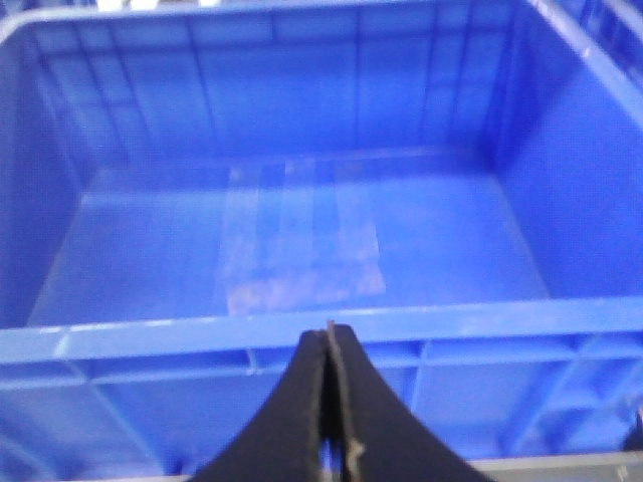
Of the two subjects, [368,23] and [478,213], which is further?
[478,213]

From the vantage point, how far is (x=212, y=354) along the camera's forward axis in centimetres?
19.4

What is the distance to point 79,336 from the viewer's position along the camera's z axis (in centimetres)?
18.4

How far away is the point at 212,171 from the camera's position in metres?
0.484

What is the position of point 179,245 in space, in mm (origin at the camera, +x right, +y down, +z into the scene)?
(-125, 13, 422)

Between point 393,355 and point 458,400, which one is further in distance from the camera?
point 458,400

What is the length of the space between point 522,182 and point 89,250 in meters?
0.366

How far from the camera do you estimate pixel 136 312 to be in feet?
1.238

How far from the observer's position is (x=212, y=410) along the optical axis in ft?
0.768

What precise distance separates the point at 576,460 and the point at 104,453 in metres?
0.256

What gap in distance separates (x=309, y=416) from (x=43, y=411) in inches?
7.79

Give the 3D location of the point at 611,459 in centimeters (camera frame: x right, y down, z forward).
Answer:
(16.1, 12.9, 27.8)

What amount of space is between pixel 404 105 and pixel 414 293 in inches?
7.00

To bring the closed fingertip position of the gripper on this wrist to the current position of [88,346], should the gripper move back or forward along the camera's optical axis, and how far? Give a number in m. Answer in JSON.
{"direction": "forward", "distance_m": 0.064}

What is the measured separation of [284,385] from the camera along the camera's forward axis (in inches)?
3.45

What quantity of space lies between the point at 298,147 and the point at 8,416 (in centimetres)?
32.7

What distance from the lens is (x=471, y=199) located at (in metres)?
0.440

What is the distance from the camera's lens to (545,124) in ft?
1.186

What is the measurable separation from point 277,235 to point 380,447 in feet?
1.180

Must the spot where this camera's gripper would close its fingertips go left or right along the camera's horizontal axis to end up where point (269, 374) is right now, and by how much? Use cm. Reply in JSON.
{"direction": "left", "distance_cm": 2.4}

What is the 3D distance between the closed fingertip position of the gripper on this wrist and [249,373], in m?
0.090

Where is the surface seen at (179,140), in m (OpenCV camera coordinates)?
(-0.139, -0.086, 0.471)

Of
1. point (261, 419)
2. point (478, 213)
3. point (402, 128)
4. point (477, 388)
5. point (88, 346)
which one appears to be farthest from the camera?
point (402, 128)

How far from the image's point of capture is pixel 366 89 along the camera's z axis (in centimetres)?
43.9

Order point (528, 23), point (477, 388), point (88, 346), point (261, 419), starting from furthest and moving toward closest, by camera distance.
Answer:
point (528, 23)
point (477, 388)
point (88, 346)
point (261, 419)

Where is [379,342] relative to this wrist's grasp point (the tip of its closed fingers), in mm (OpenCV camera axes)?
(21, 13, 78)

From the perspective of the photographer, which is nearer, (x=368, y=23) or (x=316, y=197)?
(x=368, y=23)
